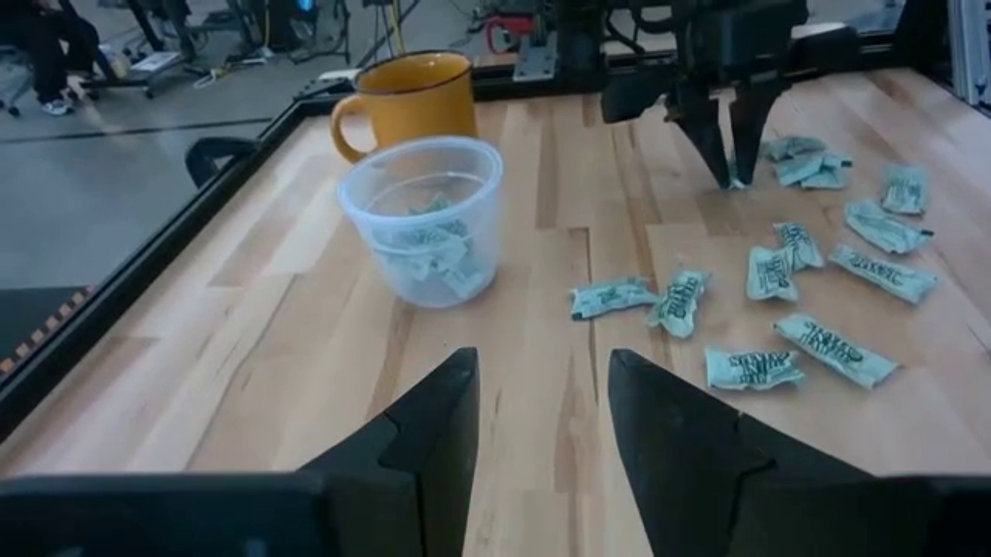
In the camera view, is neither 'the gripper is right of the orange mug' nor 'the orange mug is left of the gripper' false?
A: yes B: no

A

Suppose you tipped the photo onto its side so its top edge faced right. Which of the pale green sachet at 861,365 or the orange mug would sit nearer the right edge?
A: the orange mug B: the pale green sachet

A

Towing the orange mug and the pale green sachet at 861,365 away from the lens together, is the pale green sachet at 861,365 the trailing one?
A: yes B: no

A

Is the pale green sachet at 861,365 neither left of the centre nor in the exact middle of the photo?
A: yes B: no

A

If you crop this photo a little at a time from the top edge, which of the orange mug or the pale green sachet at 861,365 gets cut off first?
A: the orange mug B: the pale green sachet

A

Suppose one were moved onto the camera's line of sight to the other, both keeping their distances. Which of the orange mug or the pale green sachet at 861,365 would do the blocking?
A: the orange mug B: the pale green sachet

B

